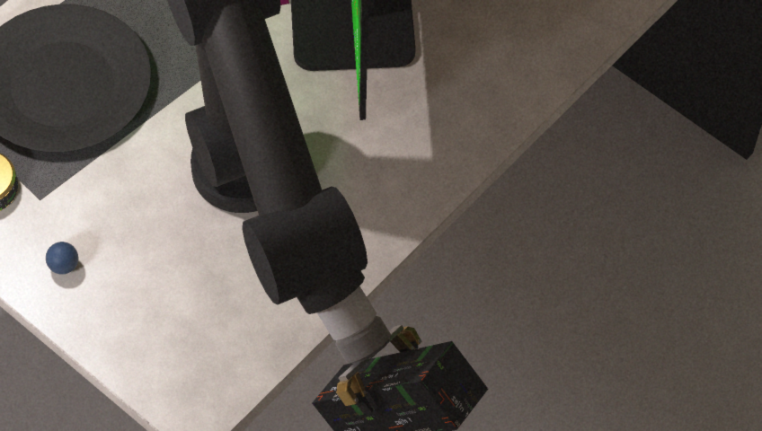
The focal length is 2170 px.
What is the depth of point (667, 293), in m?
3.89
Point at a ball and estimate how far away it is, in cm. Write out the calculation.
Position in the image: (61, 258)
Edges: (50, 246), (73, 269)
Size in the image = sqrt((73 - 50)**2 + (269 - 246)**2) = 33 px
Physical size ~ 4.2 cm
Depth = focal length * physical size / size in the image = 2170 * 4.2 / 33 = 276.2 cm
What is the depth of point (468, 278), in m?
3.90
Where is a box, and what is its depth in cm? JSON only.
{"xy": [408, 392], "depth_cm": 248.8}
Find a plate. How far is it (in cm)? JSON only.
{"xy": [69, 77], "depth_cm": 299.0}
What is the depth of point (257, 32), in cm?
257.4
